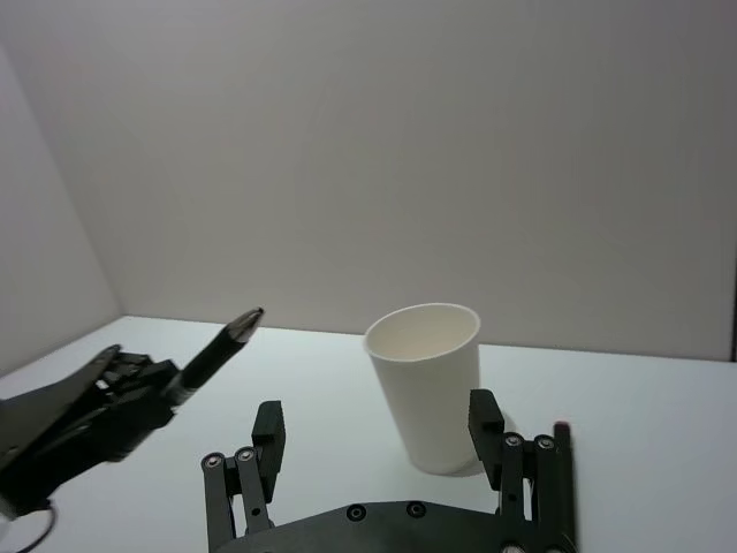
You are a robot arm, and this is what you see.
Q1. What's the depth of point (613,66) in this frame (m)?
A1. The camera is 0.349 meters from point (613,66).

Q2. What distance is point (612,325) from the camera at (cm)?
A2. That's 43.5 centimeters.

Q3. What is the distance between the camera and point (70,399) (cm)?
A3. Maybe 22.0 centimeters.

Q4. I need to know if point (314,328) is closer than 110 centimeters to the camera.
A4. Yes

